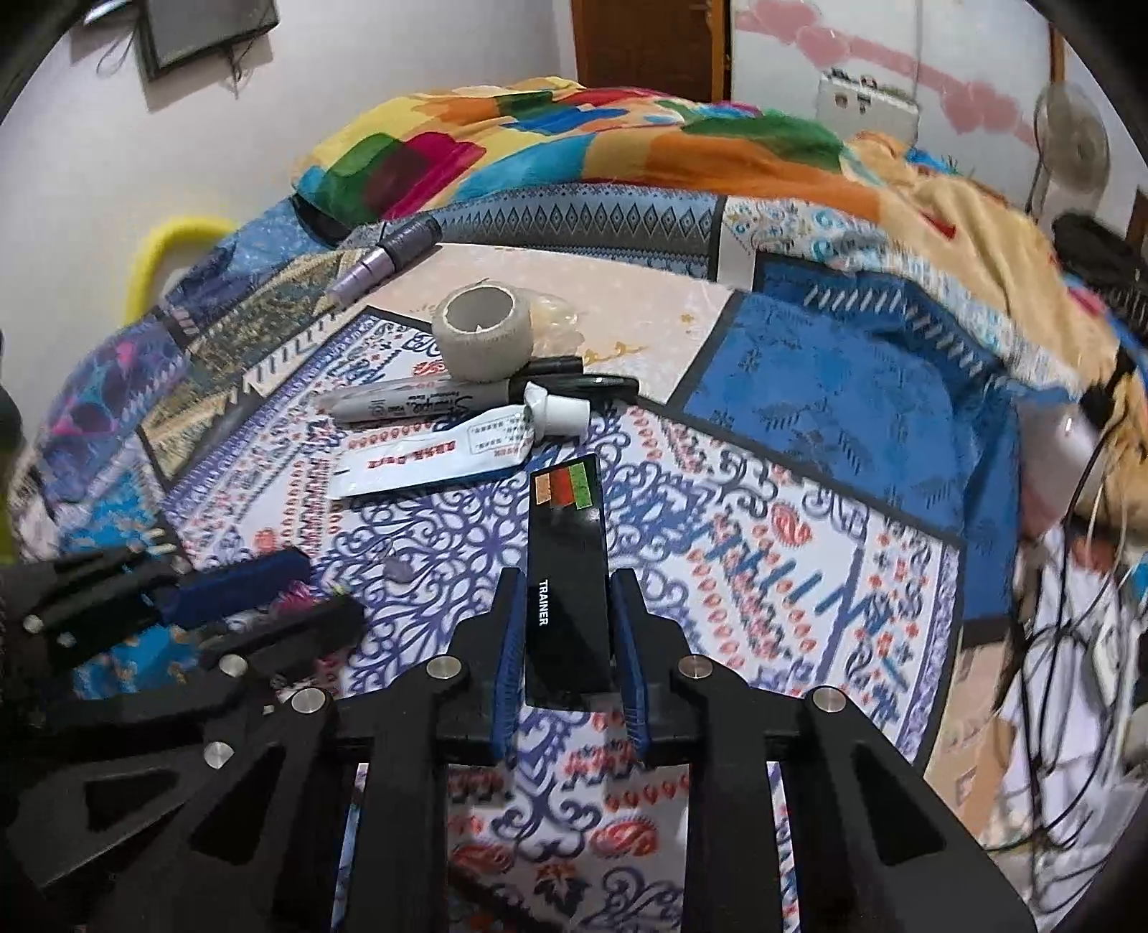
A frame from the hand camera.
The tape roll is approximately 4 centimeters in width.
Of the white tube and the black box marked TRAINER, the one with the larger depth is the white tube.
Of the grey marker and the tape roll, the shallower in depth is the tape roll.
